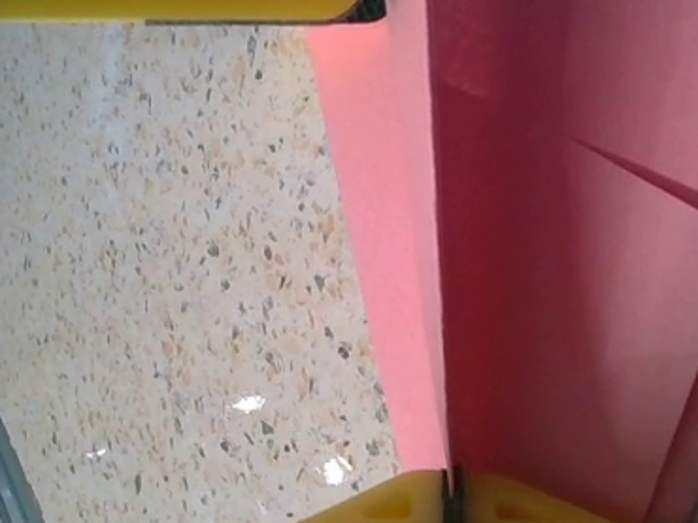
Judging by depth only, is the surface at (342, 444) nearer to the viewer than the surface at (581, 427)? Reply YES or NO. -> NO.
Estimate how far the paper at (651, 61) lies from the surface at (66, 388) in the physical scene. In inches, please. No need to be exact. -> 8
depth from camera for the paper at (651, 61)
In inches, please. No need to be exact. -> 3
How far into the scene is the surface at (268, 204), counting from the camera in inches? No need to be exact. -> 5
How far from the camera would you say the surface at (66, 388) is in inches? No need to be exact. -> 9
Which one is closer to the lens, the surface at (548, 252) or the surface at (55, 465), in this image? -> surface at (548, 252)
How much is the distance from the surface at (268, 204) to the surface at (342, 444) in inches? No need to be exact. -> 2
In this picture, how far from the camera is the surface at (504, 337) in inches? No need to be exact. -> 4
